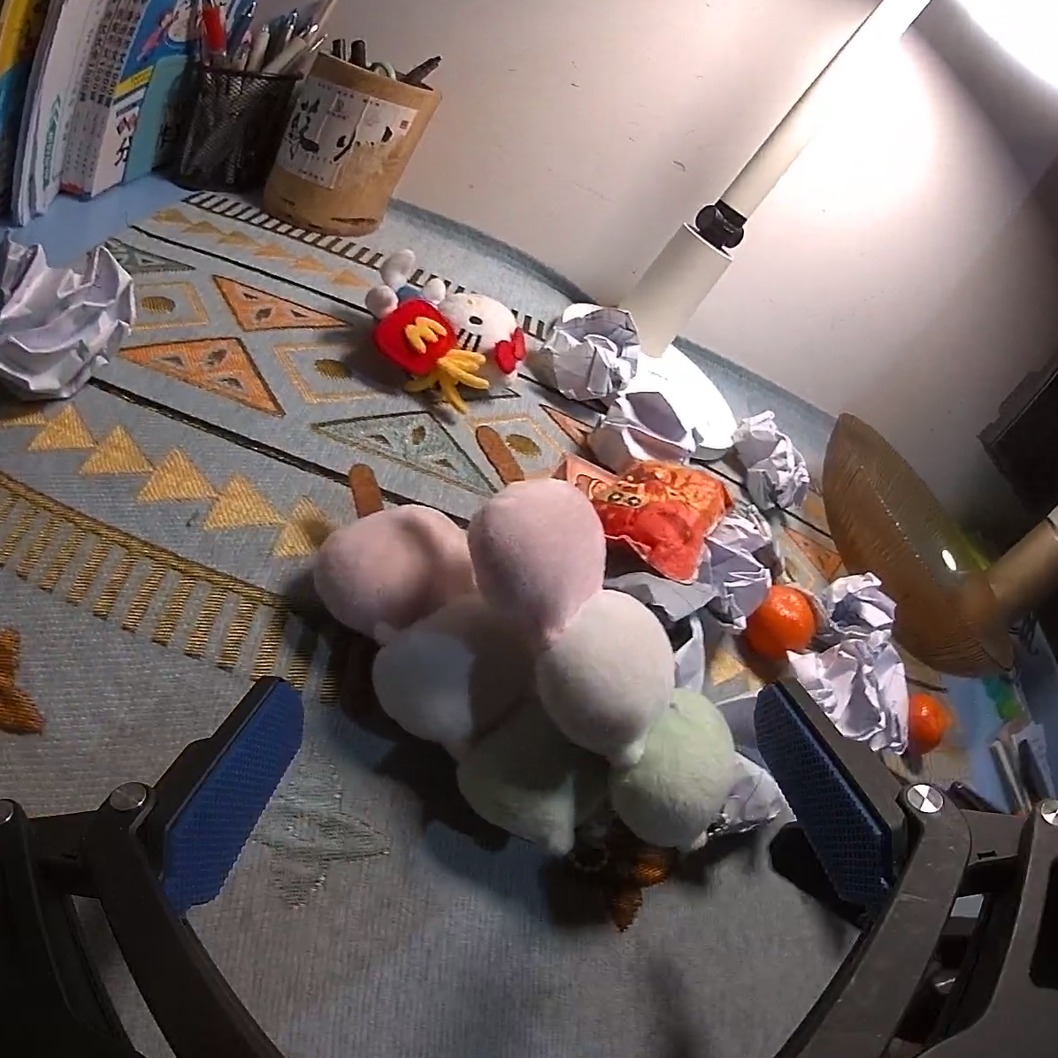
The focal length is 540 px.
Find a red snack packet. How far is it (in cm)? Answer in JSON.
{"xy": [662, 510], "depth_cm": 19.3}
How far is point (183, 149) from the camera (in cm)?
27.0
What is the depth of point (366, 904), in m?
0.111
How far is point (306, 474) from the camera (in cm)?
19.1
